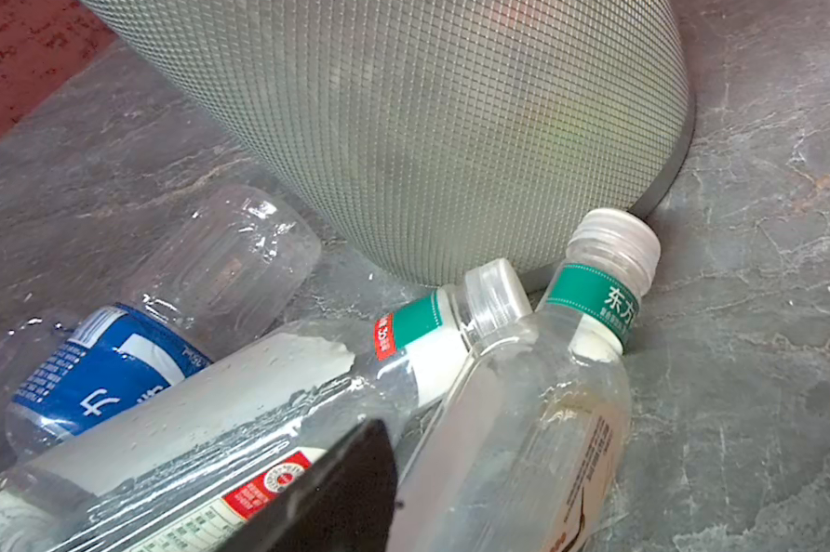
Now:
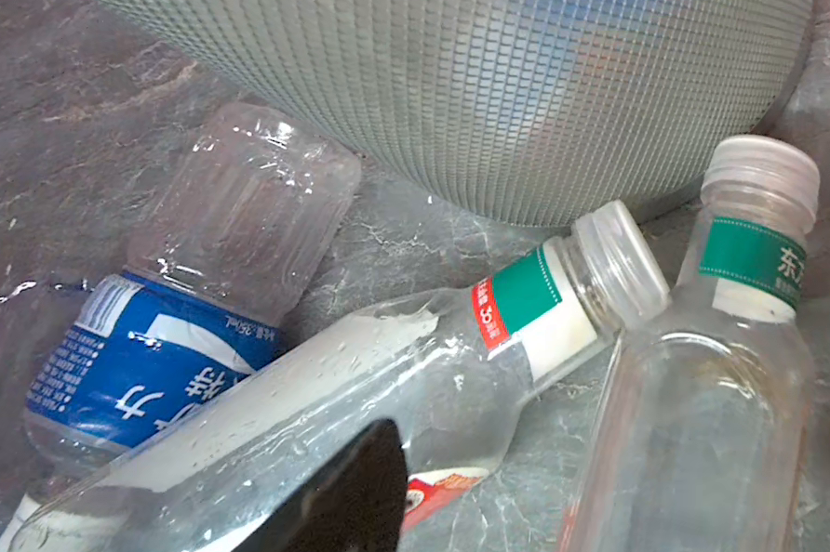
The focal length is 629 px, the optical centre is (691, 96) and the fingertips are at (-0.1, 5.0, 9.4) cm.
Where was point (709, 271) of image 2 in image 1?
[553, 300]
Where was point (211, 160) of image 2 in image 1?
[203, 224]
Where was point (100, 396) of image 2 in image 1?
[71, 393]
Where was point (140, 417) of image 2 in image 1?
[96, 415]
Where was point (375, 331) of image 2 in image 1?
[292, 346]
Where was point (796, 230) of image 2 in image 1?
[634, 283]
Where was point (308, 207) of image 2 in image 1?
[270, 269]
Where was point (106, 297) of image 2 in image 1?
[96, 319]
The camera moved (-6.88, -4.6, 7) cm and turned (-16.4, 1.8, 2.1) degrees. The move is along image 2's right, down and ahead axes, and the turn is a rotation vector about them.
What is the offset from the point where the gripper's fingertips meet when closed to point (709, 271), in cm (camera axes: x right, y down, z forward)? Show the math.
In image 1: (553, 300)
Lens distortion: small
With the camera's turn undone = (553, 300) rotated by (16.4, -1.8, -2.1) degrees = (543, 119)
Shift in x = 543 - 709 = -166 px
Pixels from centre = 543 - 691 = -148 px
Depth = (focal length × move right - pixels from centre × move ahead) / shift = (629 × (-6.88) - (-148) × 7) / (-166) = (-4327.52 - (-1036)) / (-166) = -3291.52 / (-166) = 19.8 cm
Right of the camera ≈ 0.6 cm
Down from the camera ≈ 5.2 cm
From the fingertips = (right, down, depth) - fingertips = (0.6, 5.2, 19.8) - (-0.1, 5.0, 9.4) = (0.7, 0.2, 10.4) cm
If I closed now, would that point be between the fingertips? no
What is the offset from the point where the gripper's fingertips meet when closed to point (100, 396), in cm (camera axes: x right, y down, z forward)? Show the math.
In image 1: (71, 393)
Lens distortion: small
With the camera's turn undone = (71, 393) rotated by (16.4, -1.8, -2.1) degrees = (98, 220)
Shift in y = 220 - 396 = -176 px
Pixels from centre = 220 - 96 = 124 px
Depth = (focal length × move down - pixels from centre × move ahead) / shift = (629 × (-4.6) - 124 × 7) / (-176) = (-2893.4 - 868) / (-176) = -3761.4 / (-176) = 21.4 cm
Right of the camera ≈ -20.2 cm
Down from the camera ≈ 9.6 cm
From the fingertips = (right, down, depth) - fingertips = (-20.2, 9.6, 21.4) - (-0.1, 5.0, 9.4) = (-20.1, 4.6, 12.0) cm
If I closed now, would that point be between the fingertips? no
